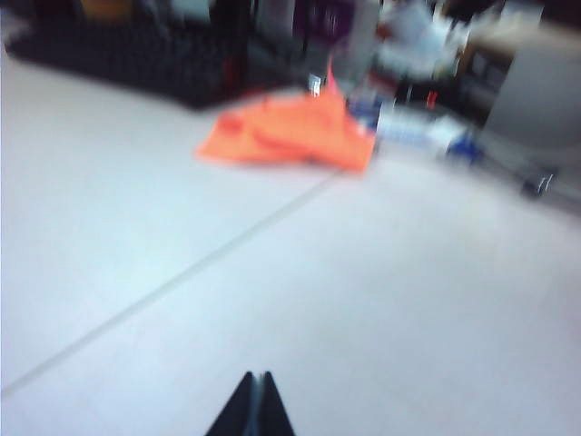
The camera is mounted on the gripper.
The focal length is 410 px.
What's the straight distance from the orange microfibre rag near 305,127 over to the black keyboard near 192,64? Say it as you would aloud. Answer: Nine inches
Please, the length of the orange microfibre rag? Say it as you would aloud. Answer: Eight inches
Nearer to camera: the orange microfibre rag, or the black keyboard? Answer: The orange microfibre rag
